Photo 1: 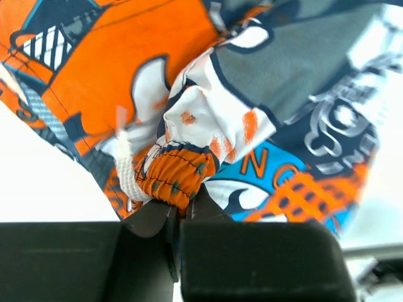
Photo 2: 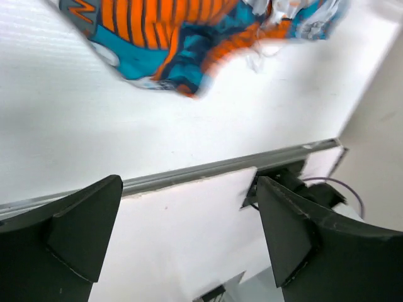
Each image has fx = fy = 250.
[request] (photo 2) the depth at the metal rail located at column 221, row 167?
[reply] 0.476m.
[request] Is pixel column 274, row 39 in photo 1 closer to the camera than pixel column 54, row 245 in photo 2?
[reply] No.
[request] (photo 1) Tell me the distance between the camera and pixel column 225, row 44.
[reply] 0.144m.
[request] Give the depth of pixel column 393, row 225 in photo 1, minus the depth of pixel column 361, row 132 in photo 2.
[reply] -0.345m.
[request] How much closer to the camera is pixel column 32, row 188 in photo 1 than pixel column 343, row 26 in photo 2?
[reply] 0.202m.
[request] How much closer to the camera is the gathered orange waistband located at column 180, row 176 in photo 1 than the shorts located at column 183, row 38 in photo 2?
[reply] 0.160m.
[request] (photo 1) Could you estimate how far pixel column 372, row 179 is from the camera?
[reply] 0.290m.
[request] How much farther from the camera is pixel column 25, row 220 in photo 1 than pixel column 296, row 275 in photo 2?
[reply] 0.182m.
